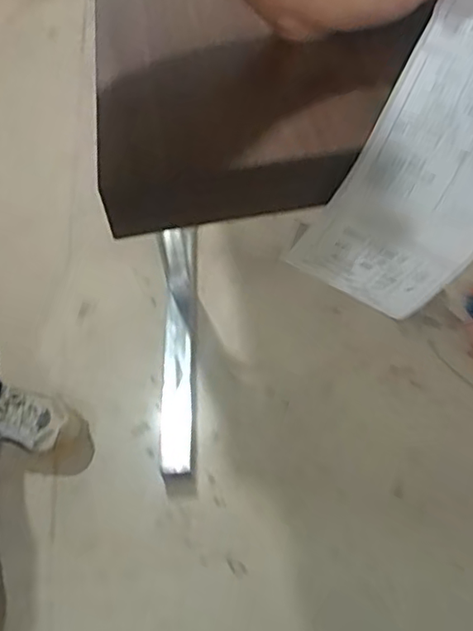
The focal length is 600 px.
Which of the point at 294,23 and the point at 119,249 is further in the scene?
the point at 119,249

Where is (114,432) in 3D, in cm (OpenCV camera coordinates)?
(-21.8, 20.5, 110.6)

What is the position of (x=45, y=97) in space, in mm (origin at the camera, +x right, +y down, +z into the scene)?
(-548, -622, 1629)

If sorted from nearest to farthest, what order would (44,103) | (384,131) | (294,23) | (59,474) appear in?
(384,131) < (294,23) < (59,474) < (44,103)

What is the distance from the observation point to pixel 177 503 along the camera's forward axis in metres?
1.038

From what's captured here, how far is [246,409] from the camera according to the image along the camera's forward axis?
44.02 inches

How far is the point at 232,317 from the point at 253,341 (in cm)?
7.1

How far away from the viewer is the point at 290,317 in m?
1.245

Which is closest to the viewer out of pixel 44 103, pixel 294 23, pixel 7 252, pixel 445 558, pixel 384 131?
pixel 384 131

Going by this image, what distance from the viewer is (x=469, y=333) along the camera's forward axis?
1.170 meters

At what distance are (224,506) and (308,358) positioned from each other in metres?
0.316

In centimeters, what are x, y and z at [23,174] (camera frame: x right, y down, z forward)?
(-52.5, -34.8, 142.9)

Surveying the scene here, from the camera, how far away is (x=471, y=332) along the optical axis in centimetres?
116.9

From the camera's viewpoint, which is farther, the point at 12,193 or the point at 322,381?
the point at 12,193

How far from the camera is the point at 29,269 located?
52.45 inches

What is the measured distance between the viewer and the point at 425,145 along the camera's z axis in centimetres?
30.5

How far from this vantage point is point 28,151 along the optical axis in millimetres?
1468

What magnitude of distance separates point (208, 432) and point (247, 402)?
0.288ft

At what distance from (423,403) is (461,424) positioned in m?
0.067

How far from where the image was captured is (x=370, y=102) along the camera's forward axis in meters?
0.322

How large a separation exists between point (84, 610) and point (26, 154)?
3.378 feet

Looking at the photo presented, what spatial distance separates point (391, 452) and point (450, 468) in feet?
0.302

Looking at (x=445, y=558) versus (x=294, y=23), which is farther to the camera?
(x=445, y=558)
